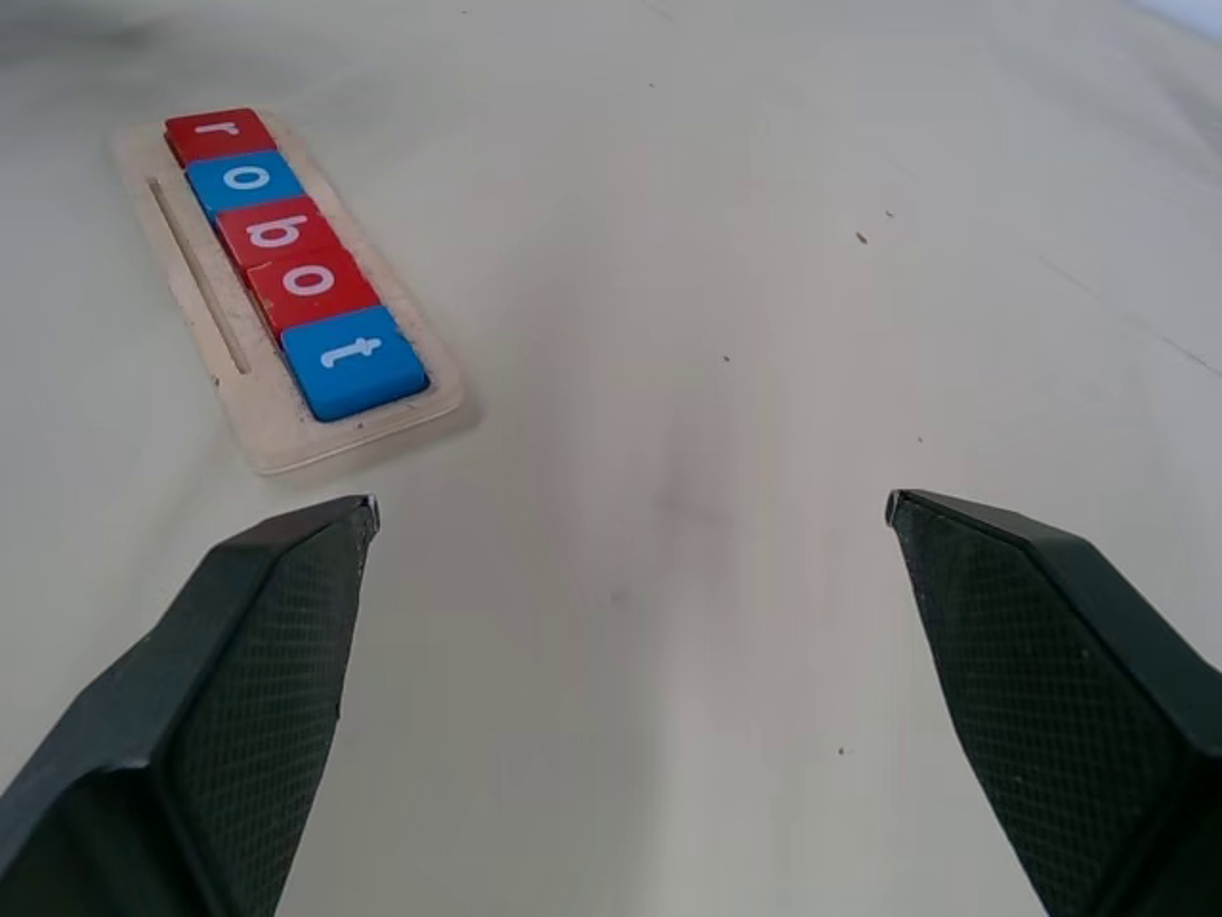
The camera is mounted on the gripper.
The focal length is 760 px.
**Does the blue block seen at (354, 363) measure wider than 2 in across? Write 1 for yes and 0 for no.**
0

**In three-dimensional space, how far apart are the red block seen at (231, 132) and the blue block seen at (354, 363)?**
Approximately 11.8 cm

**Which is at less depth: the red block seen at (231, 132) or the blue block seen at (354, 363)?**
The blue block

